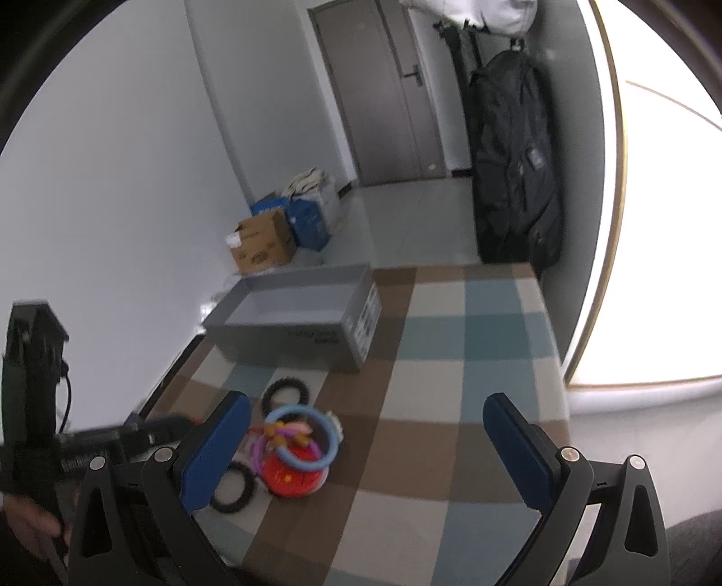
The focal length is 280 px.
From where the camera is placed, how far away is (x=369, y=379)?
0.800ft

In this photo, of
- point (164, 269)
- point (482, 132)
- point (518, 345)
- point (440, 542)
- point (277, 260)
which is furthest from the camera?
point (277, 260)

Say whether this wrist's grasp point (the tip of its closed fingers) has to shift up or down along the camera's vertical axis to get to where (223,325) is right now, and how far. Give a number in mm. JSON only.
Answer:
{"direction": "up", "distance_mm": 24}

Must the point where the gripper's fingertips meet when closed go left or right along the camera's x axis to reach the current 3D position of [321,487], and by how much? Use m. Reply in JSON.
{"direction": "left", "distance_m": 0.035}

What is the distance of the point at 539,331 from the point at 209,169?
4.513 ft

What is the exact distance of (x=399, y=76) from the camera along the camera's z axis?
166.2cm

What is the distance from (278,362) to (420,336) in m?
0.146

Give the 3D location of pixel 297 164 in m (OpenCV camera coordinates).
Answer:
(-0.488, -1.022, 1.677)

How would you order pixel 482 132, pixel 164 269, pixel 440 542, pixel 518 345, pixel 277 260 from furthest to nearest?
pixel 277 260
pixel 164 269
pixel 482 132
pixel 518 345
pixel 440 542

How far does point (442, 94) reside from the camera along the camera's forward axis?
1.676 metres

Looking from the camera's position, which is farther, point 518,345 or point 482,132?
point 482,132

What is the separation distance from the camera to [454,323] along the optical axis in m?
0.271

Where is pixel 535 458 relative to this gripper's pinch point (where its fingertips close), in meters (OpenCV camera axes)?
(0.047, 0.006, -0.067)

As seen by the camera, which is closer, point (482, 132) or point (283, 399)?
point (283, 399)

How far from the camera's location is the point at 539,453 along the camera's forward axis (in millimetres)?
62

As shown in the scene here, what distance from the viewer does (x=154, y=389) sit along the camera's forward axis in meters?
0.832

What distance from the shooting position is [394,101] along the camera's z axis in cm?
183.5

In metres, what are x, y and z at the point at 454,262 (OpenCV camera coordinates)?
(0.362, -0.215, 1.122)

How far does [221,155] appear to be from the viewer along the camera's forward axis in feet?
3.480

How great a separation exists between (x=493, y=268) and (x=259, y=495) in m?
0.348

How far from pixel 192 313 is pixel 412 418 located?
3.740ft

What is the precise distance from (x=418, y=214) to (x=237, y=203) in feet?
3.452

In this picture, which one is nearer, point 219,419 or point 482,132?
point 219,419

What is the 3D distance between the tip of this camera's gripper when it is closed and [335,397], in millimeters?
117

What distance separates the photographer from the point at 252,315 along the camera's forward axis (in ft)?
1.157

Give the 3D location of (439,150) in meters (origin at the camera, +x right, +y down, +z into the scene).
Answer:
(0.603, -1.392, 2.033)

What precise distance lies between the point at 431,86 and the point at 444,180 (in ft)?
2.807
